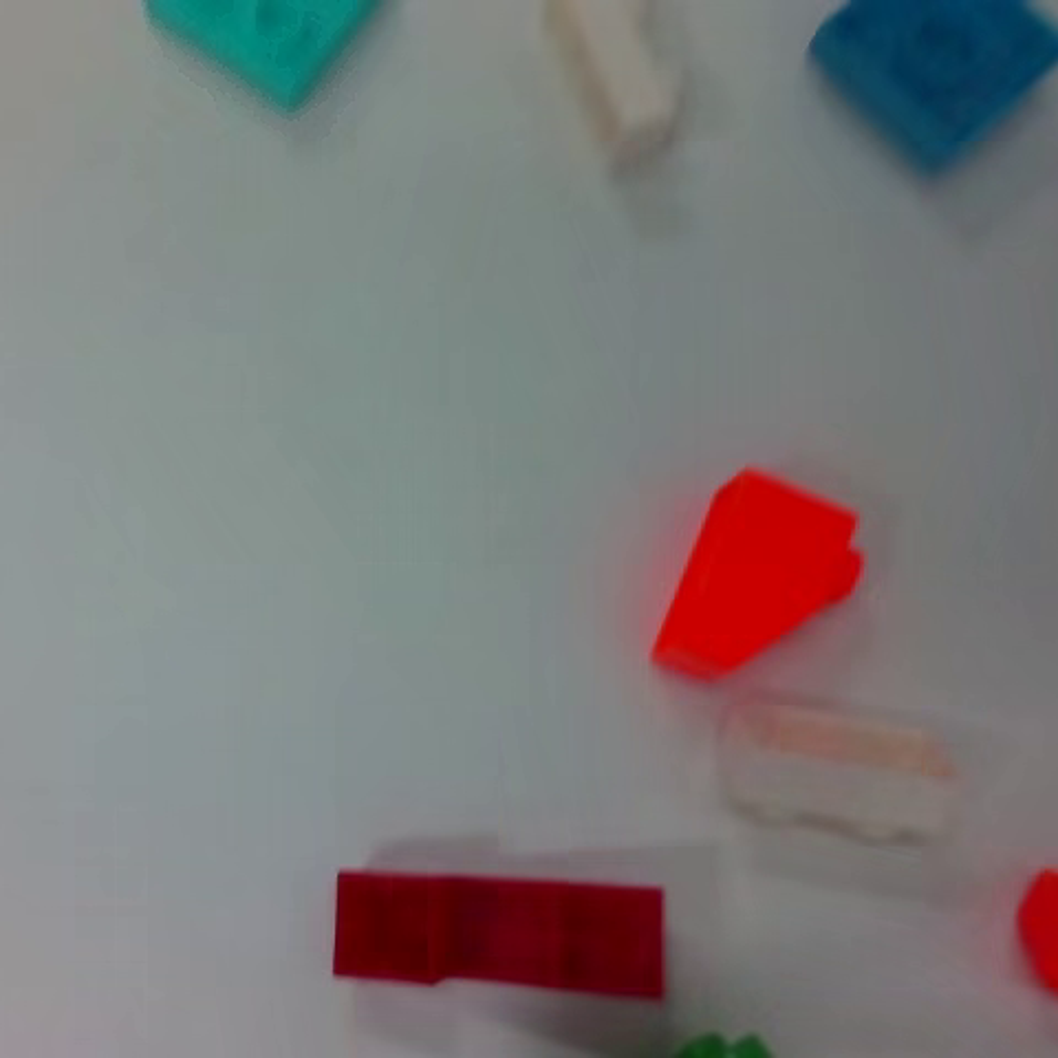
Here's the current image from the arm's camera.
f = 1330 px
[request] Scanning this photo from bottom to top, which do you reach first, the red wedge or the blue block near (944,76)?
[reply] the red wedge
[request] In a mirror-image copy of the picture, is the blue block near (944,76) farther left than the dark red bar?
[reply] yes
[request] Suppose the image is cut down the middle and the two halves trade places. Would the blue block near (944,76) then sit in the right-hand half?
[reply] no
[request] Suppose a half-photo thumbnail must include the red wedge. Which half, left or right, should it show?
[reply] right
[request] Taking image rows numbered from the top, is the row of the red wedge minus the row of the dark red bar negative or positive?
[reply] negative
